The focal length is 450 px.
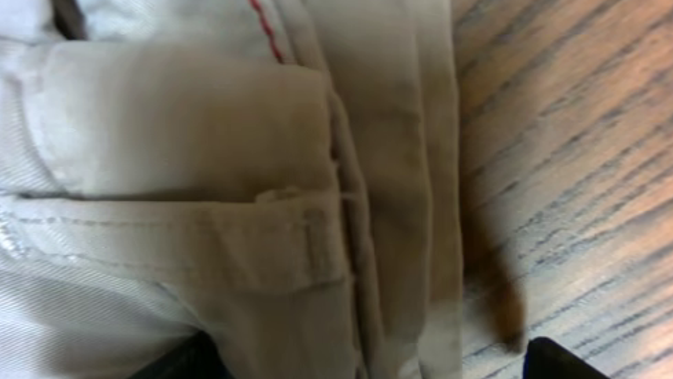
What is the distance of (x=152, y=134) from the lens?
7.4cm

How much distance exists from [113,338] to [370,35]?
78 millimetres

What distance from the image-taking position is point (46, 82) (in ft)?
0.245

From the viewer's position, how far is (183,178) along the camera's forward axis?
0.076m

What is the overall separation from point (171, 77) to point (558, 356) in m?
0.082

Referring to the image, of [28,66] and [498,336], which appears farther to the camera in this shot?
[498,336]

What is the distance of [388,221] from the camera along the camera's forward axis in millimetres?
82

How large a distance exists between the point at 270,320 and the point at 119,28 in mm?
55

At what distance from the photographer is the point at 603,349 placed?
0.310 ft

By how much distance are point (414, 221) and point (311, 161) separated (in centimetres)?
2.3

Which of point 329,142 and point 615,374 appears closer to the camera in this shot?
point 329,142

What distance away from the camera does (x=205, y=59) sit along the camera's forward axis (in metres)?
0.072

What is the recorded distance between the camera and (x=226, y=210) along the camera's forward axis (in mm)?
74

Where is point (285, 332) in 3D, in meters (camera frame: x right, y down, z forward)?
(-0.009, 0.026, 0.082)

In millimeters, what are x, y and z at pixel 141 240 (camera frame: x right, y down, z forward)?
(-33, 9, 78)

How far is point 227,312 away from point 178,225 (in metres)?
0.018

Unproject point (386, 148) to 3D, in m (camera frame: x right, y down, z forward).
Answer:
(0.009, -0.007, 0.079)

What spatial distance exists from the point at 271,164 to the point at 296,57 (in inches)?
0.71

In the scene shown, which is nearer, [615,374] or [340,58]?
[340,58]

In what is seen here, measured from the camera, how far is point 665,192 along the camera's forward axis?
83 millimetres

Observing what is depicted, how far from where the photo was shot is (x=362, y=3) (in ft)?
0.240
